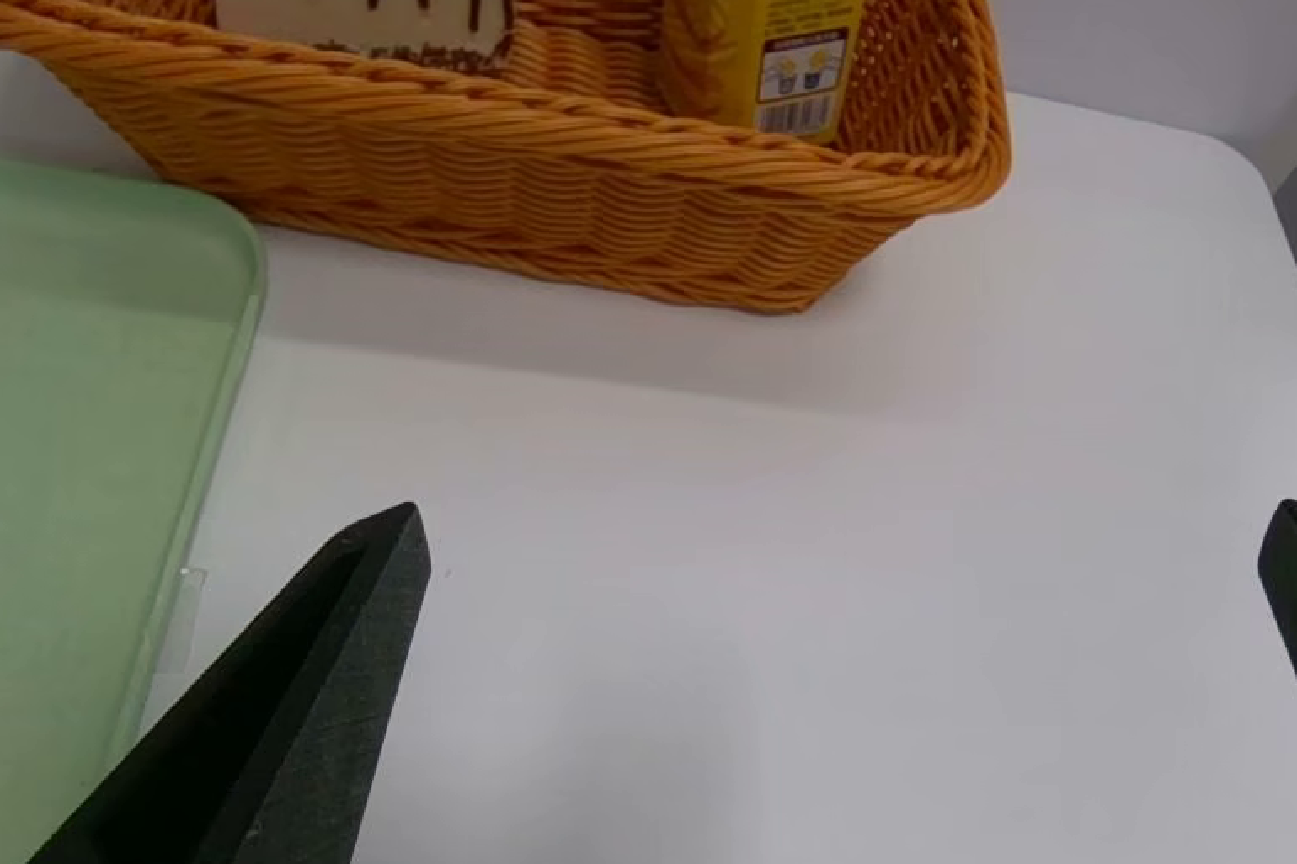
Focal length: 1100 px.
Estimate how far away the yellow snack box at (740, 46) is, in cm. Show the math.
Real size: about 6.8 cm
Opposite edges: (663, 38), (852, 58)
Size in the image = sqrt((852 - 663)^2 + (58 - 38)^2) = 190 px
Depth = focal length * real size / size in the image = 1100 * 6.8 / 190 = 39.4 cm
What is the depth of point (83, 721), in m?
0.26
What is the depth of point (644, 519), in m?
0.33
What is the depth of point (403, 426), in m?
0.33
